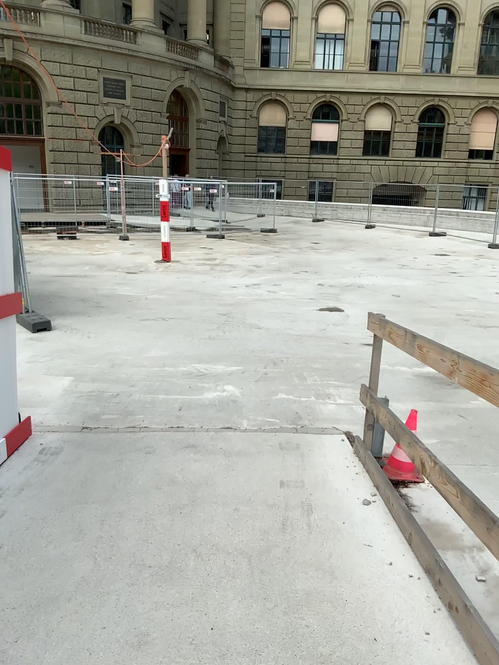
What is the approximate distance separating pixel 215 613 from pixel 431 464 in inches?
45.1

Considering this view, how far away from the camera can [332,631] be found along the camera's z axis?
7.21 feet

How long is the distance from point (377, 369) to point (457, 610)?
5.78 feet

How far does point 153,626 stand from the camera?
2.19 meters

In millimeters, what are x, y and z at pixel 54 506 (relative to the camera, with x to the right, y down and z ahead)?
(-1113, 1000, 3146)

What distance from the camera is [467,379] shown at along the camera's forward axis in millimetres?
2348

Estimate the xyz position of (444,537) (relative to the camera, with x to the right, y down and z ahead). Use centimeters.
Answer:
(117, 125, 333)

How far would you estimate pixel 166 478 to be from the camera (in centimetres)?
355

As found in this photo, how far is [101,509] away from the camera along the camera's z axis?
10.2 ft

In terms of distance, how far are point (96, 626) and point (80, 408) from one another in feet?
9.27

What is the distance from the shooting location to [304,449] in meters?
4.05

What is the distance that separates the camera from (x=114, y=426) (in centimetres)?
445

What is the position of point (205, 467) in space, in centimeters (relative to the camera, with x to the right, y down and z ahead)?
(-30, 92, 371)

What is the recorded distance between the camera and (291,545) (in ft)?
9.17

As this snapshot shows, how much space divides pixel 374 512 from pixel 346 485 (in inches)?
13.8

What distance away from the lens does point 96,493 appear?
3311 mm

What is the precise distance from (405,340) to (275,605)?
58.2 inches
